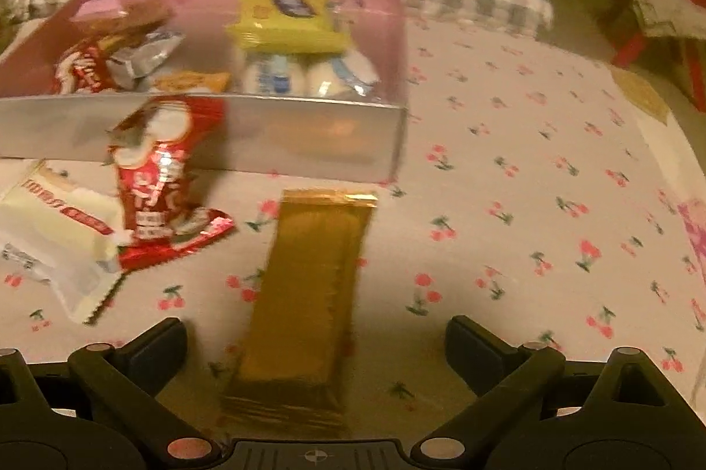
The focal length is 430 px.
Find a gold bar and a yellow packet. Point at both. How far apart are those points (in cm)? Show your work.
Gold bar: pixel (311, 282), depth ≈ 16.8 cm
Yellow packet: pixel (284, 14), depth ≈ 22.0 cm
Offset in the image plane ≈ 13.9 cm
Depth offset = 22.0 − 16.8 = 5.2 cm
Straight-line distance = √(offset in the image plane² + depth offset²) = √(13.9² + 5.2²) = 14.8 cm
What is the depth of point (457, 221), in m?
0.190
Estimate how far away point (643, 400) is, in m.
0.064
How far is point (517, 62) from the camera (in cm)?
28.2
